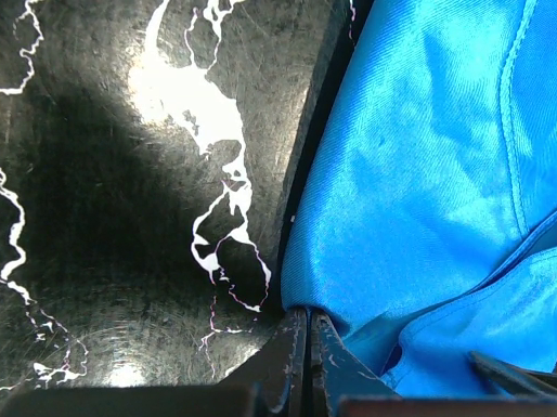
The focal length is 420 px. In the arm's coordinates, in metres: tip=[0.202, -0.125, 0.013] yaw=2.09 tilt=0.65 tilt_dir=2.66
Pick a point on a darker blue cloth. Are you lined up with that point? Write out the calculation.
Darker blue cloth: pixel (484, 176)
Where the gripper would land if lowered vertically: (311, 318)
Error right in the picture: about 0.084 m
Error up in the picture: about 0.037 m
Picture right, in the arm's axes = (cos(yaw), sin(yaw)) = (cos(2.09), sin(2.09)) = (-0.496, 0.868)
Picture up, in the arm's axes = (-sin(yaw), cos(yaw)) = (-0.868, -0.496)
Move = error right * picture right + error up * picture up = 0.084 * (-0.496, 0.868) + 0.037 * (-0.868, -0.496) = (-0.074, 0.055) m
Target = tip + move = (0.202, -0.125) + (-0.074, 0.055) = (0.128, -0.070) m
Distance to move = sqrt((-0.074)^2 + 0.055^2) = 0.092 m
Lined up (within 0.02 m)? 0.092 >= 0.02, so no
